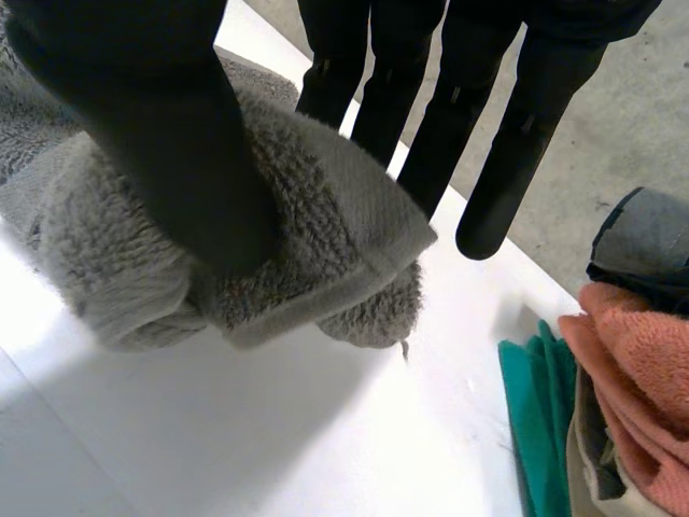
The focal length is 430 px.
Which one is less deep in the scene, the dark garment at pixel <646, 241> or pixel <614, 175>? The dark garment at pixel <646, 241>.
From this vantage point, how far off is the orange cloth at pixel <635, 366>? 6.7 in.
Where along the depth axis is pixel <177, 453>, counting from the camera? 5.0 in.
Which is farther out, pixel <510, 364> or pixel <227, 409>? Pixel <510, 364>.
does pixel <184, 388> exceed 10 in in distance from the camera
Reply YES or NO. NO.
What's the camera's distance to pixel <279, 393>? 6.4 in.
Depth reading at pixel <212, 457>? 5.2 in.
